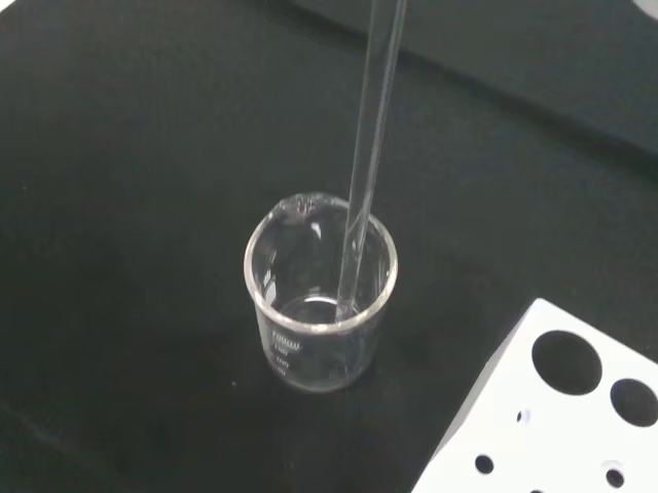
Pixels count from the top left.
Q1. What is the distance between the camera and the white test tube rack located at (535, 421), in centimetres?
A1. Roughly 26.0 centimetres.

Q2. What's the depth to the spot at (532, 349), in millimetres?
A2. That's 275 millimetres.

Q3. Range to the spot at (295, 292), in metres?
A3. 0.359 metres, roughly.

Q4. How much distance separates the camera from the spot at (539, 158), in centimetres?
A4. Somewhere near 44.3 centimetres.

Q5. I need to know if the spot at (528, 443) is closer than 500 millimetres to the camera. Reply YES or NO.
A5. YES

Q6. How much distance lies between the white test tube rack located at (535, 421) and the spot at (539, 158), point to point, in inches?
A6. About 9.3 inches, straight-line.

